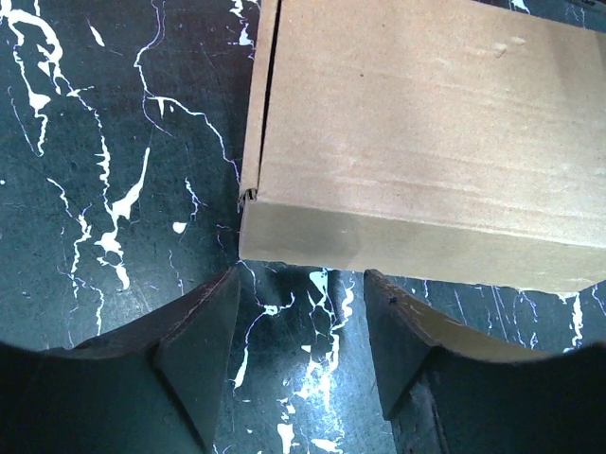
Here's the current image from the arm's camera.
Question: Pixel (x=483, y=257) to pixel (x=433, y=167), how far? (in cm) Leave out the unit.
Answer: 5.2

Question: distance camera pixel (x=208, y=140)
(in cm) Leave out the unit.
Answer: 17.5

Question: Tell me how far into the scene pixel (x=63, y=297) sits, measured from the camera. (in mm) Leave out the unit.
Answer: 160

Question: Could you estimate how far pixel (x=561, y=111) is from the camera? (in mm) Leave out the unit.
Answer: 149

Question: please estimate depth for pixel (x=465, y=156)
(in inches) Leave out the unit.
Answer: 5.4

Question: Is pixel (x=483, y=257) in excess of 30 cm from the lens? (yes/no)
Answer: No

